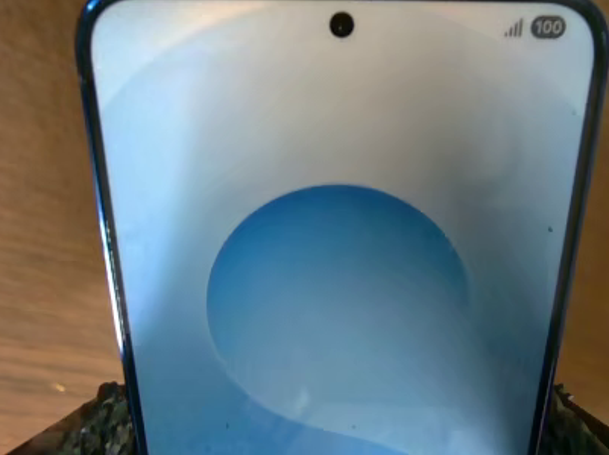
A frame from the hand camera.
1. Robot, is the phone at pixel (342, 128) under 11 centimetres from your finger tips?
Yes.
